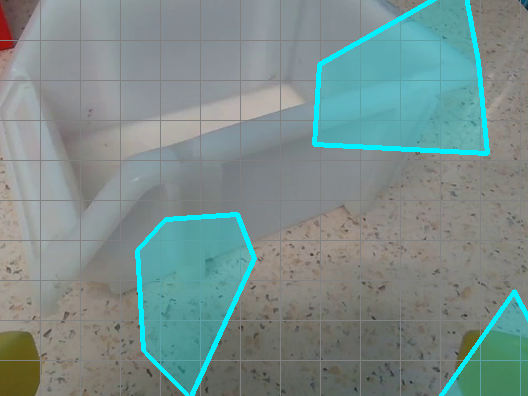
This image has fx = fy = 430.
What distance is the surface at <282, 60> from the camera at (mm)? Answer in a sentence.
In this image, the depth of the surface at <282, 60> is roughly 260 millimetres.
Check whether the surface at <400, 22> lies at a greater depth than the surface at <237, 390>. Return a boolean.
True
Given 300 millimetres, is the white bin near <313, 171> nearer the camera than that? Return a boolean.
True
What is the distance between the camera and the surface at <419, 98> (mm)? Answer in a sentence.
From the viewpoint of this photo, the surface at <419, 98> is 160 millimetres away.
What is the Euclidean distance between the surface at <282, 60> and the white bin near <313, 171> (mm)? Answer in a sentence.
The estimated distance from the white bin near <313, 171> to the surface at <282, 60> is 116 millimetres.
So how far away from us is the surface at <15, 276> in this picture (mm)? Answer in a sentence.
The distance between the camera and the surface at <15, 276> comes out to 174 millimetres.
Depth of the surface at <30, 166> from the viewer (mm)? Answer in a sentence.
The surface at <30, 166> sits 168 millimetres from the camera.
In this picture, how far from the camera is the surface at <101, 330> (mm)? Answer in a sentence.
From where the picture was taken, the surface at <101, 330> is about 165 millimetres away.
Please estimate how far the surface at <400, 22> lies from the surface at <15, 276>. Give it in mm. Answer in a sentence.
In the real scene, the surface at <400, 22> and the surface at <15, 276> are separated by 200 millimetres, point to point.
